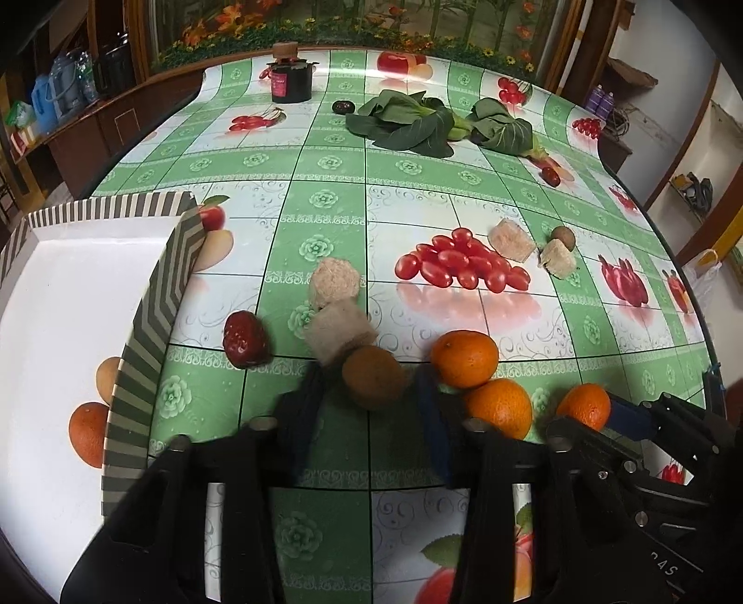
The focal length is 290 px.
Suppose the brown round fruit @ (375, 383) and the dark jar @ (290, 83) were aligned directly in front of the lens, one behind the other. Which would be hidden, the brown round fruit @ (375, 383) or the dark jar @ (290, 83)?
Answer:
the dark jar
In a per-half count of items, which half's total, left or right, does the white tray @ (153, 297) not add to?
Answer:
right
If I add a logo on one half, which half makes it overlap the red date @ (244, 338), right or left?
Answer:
left
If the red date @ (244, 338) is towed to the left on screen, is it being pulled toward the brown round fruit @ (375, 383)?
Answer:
no
